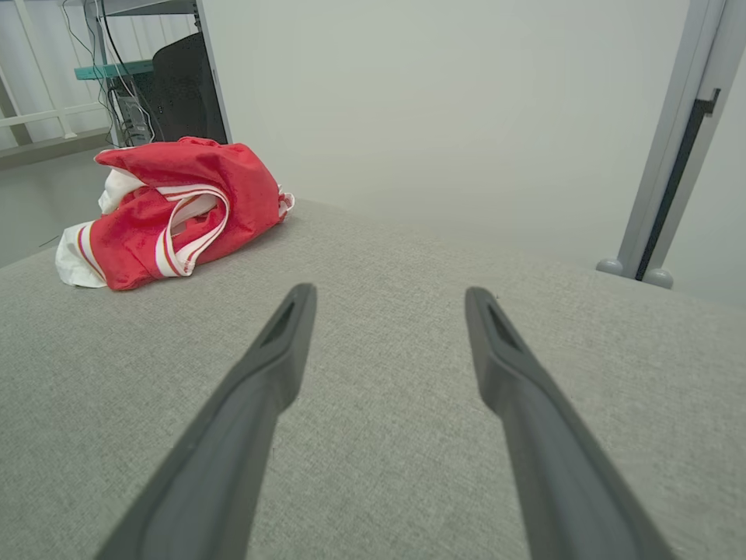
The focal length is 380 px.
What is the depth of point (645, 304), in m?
0.311
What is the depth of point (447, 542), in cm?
16.0
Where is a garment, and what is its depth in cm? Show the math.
Pixel: (191, 199)
Edges: (160, 142), (181, 275)
Size in pixels = √((181 − 160)² + (275 − 142)²) = 135 px
Physical size ≈ 12.9 cm
Distance from the camera = focal length × physical size ÷ size in pixels = 380 × 12.9 ÷ 135 = 36.3 cm
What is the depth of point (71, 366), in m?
0.259
